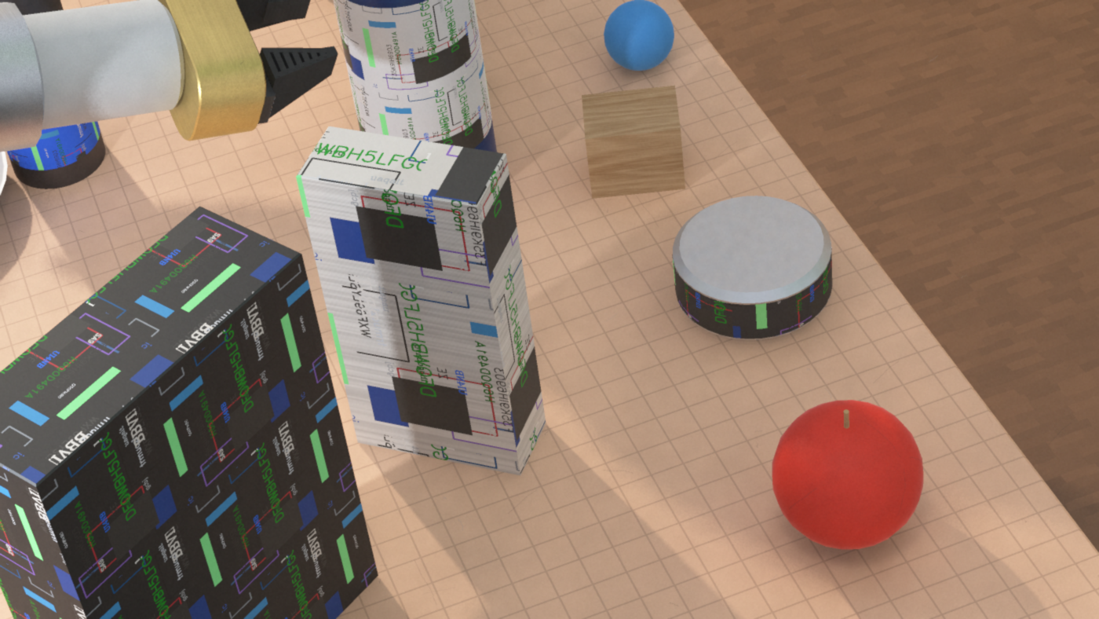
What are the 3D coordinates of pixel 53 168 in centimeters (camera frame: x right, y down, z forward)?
(-29.5, -8.4, 135.0)

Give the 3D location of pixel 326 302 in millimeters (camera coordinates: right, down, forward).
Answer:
(-110, -4, 1112)

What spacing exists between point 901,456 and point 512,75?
0.439 metres

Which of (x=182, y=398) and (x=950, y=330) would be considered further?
(x=950, y=330)

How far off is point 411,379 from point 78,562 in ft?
0.823

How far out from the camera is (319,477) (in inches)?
40.98

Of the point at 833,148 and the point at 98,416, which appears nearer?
the point at 98,416

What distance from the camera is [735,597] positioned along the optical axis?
42.63 inches

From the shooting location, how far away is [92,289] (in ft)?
4.236

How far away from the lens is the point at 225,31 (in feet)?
3.661

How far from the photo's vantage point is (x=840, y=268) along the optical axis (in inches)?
48.86

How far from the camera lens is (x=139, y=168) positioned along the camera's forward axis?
1367 mm

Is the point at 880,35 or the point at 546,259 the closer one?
the point at 546,259

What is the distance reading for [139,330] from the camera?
3.090 feet

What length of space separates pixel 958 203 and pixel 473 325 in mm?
1258

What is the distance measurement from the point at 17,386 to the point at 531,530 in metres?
0.300

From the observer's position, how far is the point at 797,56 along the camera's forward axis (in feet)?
8.058
